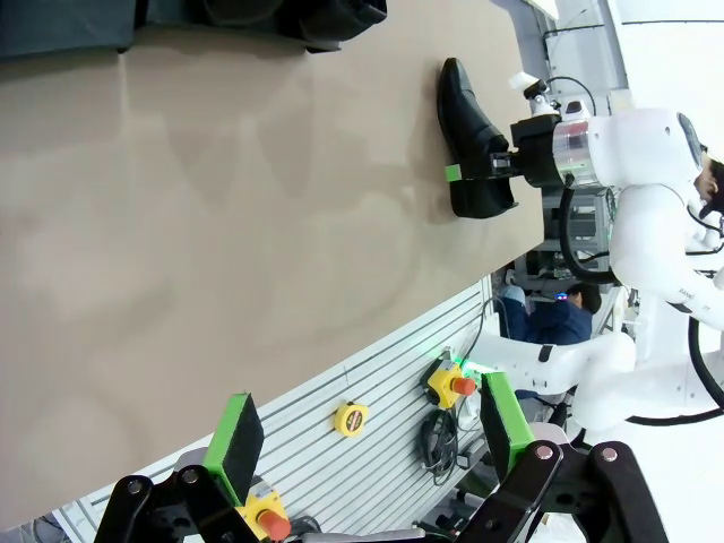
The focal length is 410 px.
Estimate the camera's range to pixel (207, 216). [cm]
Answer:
38
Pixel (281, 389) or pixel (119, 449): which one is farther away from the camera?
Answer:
pixel (281, 389)
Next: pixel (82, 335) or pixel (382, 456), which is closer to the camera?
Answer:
pixel (82, 335)
